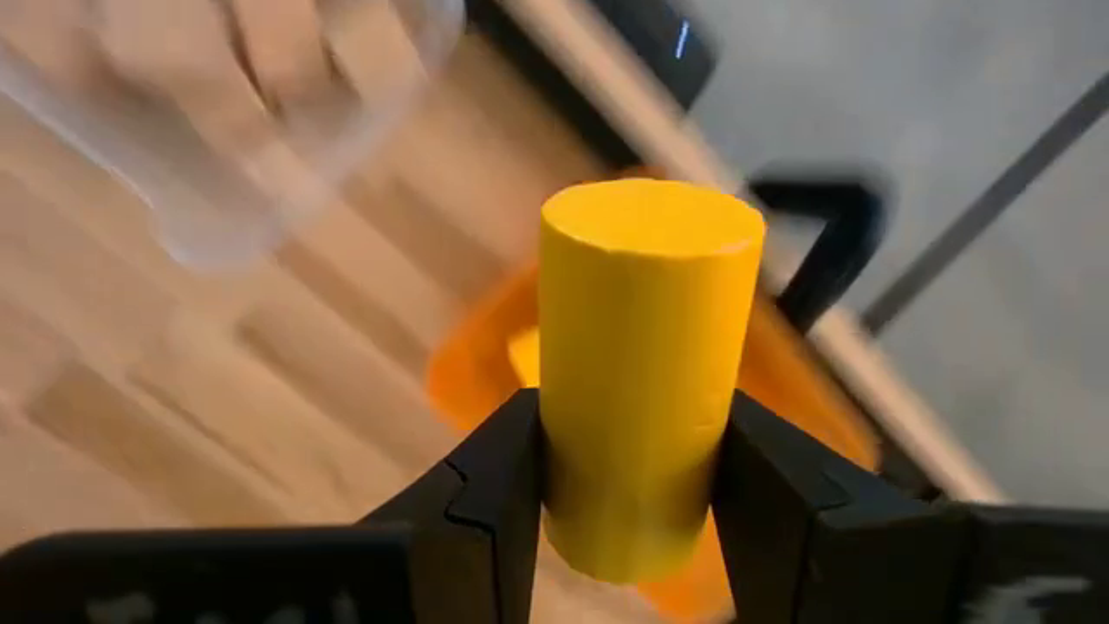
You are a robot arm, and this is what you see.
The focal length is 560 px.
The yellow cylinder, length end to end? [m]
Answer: approx. 0.065 m
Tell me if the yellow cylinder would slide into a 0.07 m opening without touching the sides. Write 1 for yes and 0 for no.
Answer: 1
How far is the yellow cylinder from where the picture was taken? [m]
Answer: approx. 0.067 m
